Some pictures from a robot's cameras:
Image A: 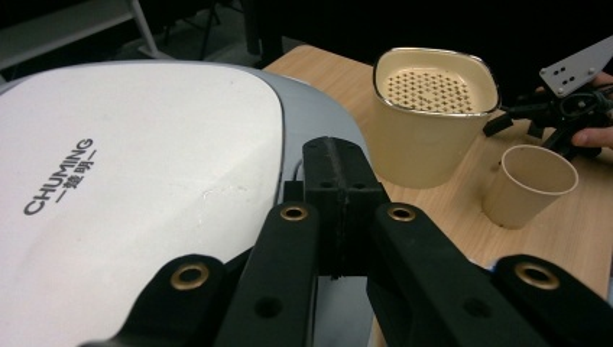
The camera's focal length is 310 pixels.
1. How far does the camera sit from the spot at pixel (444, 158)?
381 mm.
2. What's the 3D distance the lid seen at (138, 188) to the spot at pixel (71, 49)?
2293 mm.
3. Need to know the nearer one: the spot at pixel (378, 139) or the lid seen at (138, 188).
The lid seen at (138, 188).
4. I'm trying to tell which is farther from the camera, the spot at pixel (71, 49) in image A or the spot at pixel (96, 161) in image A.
The spot at pixel (71, 49) in image A.
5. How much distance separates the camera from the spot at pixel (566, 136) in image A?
391 mm.
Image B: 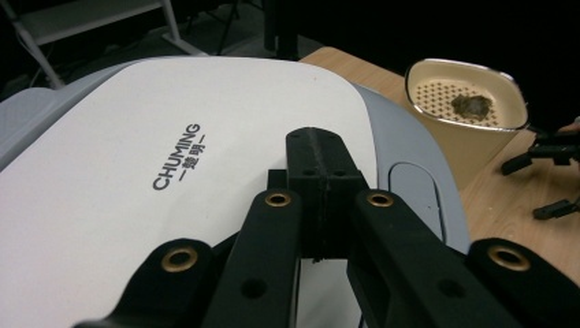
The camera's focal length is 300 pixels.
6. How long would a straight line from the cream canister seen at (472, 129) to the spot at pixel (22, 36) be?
1949 mm.
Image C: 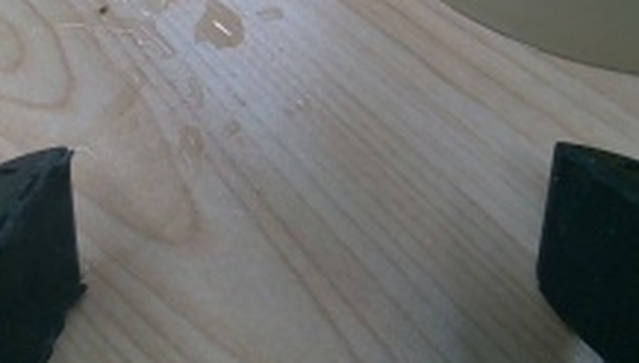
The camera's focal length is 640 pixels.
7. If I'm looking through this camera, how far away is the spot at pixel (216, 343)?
99 mm.
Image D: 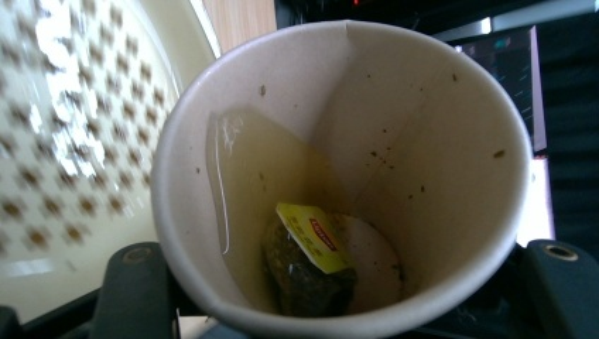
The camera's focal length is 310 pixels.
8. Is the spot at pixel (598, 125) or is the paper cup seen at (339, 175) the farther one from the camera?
The spot at pixel (598, 125).
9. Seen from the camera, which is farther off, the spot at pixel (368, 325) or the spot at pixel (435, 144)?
The spot at pixel (435, 144).
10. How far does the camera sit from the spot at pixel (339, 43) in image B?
1402 mm.
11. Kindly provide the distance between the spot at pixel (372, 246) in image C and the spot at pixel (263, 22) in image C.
50 mm.
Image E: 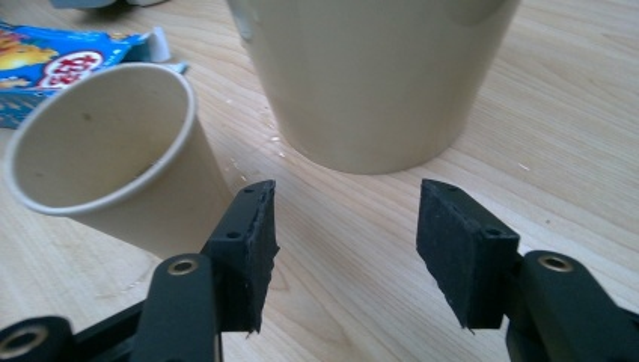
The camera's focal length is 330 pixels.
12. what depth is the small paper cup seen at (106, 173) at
165 mm.
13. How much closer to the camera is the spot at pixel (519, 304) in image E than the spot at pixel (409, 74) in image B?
337 mm.
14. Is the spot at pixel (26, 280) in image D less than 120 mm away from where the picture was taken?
No.
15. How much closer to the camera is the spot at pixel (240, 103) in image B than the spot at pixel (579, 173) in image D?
1168 mm.
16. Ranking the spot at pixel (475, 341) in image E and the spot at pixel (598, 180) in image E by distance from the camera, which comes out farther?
The spot at pixel (598, 180) in image E.
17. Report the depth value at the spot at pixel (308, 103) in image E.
164 mm.
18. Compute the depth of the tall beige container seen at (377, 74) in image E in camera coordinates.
137 mm.
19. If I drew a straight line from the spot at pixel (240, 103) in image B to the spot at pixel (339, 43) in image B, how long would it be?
1382 mm.
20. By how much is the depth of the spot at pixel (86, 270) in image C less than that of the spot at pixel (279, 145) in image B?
28 mm.
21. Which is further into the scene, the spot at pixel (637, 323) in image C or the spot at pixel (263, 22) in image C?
The spot at pixel (263, 22) in image C.
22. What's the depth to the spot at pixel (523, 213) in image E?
178 mm.
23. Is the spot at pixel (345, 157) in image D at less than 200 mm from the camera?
Yes.
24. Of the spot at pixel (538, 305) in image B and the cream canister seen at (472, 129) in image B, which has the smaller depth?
The spot at pixel (538, 305) in image B.
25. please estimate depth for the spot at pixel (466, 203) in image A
411 mm.
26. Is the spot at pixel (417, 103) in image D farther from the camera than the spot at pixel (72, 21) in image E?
No.
